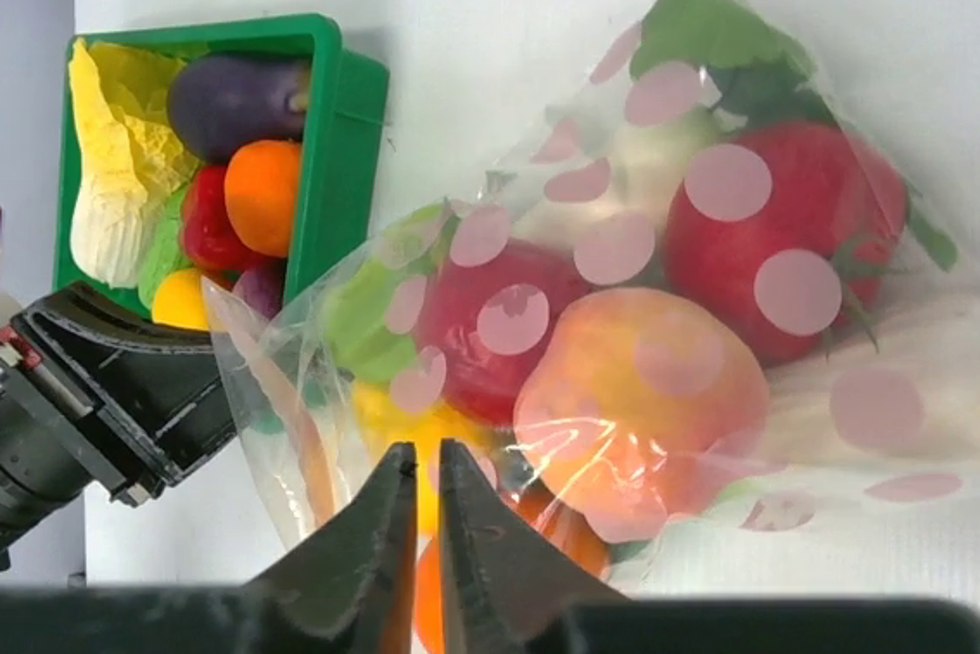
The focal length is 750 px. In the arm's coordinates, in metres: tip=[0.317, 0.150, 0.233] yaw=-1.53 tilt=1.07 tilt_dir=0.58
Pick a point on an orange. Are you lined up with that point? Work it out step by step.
Orange: pixel (261, 179)
Going straight down, the gripper lands at: (799, 397)
Gap right in the picture ~ -0.275 m
Gap up in the picture ~ 0.120 m
Picture right, in the arm's axes = (cos(yaw), sin(yaw)) = (cos(-1.53), sin(-1.53)) = (0.041, -0.999)
Picture up, in the arm's axes = (-sin(yaw), cos(yaw)) = (0.999, 0.041)
Move = gap right * picture right + gap up * picture up = -0.275 * (0.041, -0.999) + 0.120 * (0.999, 0.041) = (0.109, 0.280) m
Target = tip + move = (0.317, 0.150) + (0.109, 0.280) = (0.426, 0.430) m
Length of the move = sqrt(0.109**2 + 0.280**2) = 0.300 m
Lined up (within 0.02 m)? 0.300 >= 0.02, so no
